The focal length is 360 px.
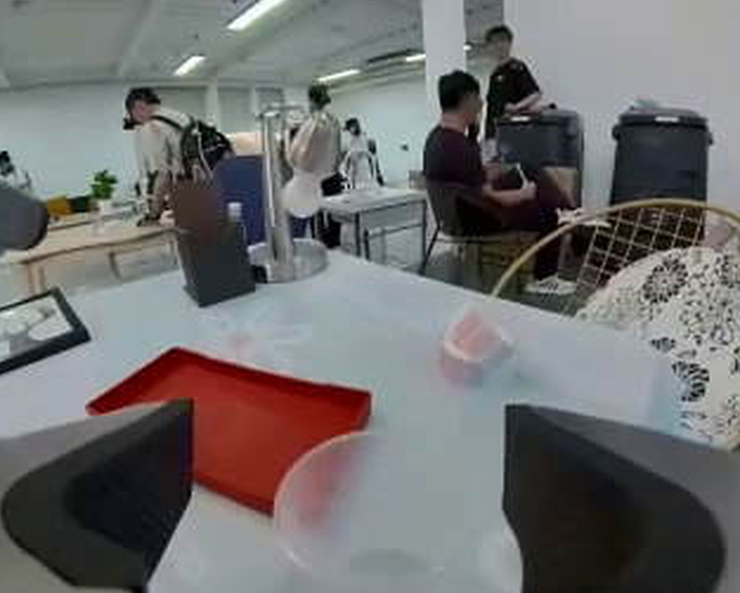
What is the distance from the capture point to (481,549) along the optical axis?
161mm

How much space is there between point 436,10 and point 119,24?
3.539 metres

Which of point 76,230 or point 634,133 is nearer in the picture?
point 634,133

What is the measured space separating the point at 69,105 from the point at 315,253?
590.2cm

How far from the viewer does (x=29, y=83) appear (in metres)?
3.198

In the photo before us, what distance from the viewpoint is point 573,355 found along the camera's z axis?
11.83 inches

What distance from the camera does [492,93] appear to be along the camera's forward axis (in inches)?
96.45

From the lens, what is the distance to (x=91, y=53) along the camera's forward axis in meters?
3.242

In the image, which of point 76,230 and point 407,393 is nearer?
point 407,393

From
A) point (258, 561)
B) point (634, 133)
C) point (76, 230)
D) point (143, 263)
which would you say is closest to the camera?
point (258, 561)

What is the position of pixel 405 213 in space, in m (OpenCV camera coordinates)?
(0.234, -0.532, 2.267)

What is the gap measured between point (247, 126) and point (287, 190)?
17.649ft

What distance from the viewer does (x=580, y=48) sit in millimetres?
2052

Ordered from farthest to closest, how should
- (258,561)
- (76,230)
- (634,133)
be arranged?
(76,230)
(634,133)
(258,561)

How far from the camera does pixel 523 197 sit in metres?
1.647

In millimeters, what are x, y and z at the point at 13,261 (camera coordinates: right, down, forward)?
(-1843, -109, 1360)

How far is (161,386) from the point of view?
0.280m

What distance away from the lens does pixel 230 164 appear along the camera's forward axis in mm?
1218

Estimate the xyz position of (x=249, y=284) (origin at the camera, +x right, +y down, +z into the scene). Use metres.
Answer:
(-0.162, -0.014, 0.466)

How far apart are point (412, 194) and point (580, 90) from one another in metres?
1.534

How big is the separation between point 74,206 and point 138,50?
2.515 metres

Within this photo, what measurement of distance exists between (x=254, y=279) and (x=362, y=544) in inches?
15.82

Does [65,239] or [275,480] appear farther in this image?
[65,239]
